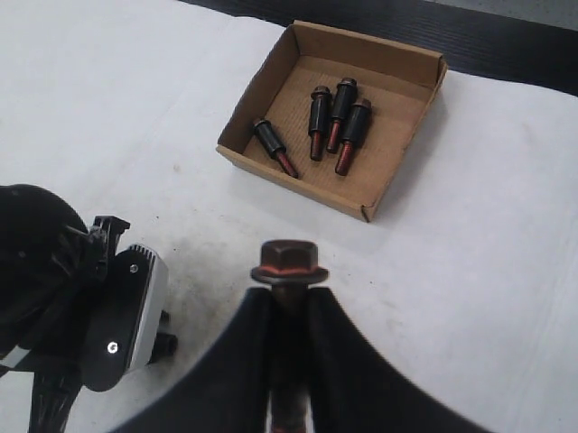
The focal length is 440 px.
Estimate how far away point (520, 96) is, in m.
0.387
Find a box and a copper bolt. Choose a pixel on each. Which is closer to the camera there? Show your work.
Box: at (293, 187), depth ≈ 38.7 cm
Copper bolt: at (289, 267), depth ≈ 10.9 cm
Compare the depths: 10.9 < 38.7
Answer: copper bolt
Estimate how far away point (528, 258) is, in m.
0.337
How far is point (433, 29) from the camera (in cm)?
44.0
